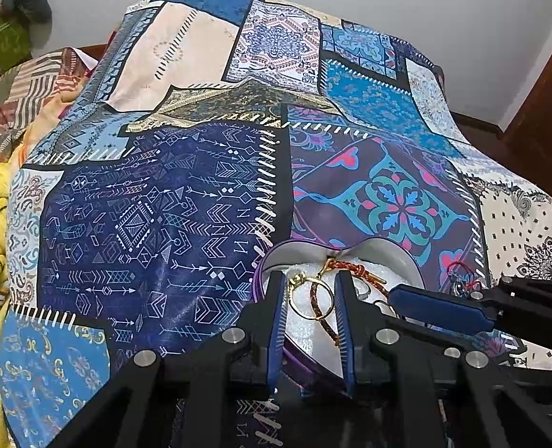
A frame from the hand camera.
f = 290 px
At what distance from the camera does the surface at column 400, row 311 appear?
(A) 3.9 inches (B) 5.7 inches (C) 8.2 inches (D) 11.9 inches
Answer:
(B)
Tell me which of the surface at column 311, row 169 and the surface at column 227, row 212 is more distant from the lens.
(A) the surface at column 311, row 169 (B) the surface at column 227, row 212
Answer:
(A)
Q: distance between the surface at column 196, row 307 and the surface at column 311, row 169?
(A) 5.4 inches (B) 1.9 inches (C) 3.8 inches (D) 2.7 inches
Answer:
(A)
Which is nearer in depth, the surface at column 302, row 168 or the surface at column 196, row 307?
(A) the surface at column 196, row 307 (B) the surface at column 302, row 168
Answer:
(A)
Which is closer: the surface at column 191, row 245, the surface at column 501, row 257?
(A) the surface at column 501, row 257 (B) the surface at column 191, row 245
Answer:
(B)
